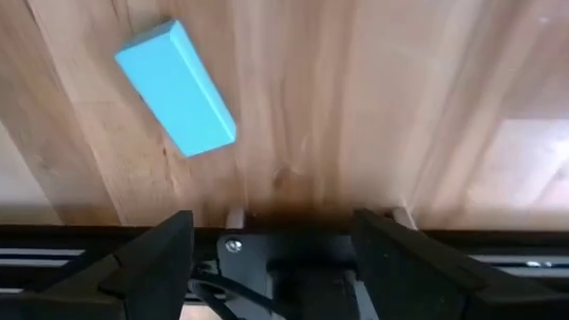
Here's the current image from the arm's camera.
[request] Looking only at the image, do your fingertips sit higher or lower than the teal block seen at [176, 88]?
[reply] lower
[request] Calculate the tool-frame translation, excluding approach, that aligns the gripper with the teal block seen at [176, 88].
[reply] 0.041 meters left; 0.034 meters up
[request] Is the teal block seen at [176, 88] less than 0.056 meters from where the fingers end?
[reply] no
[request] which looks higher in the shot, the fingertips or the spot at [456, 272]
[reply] the fingertips
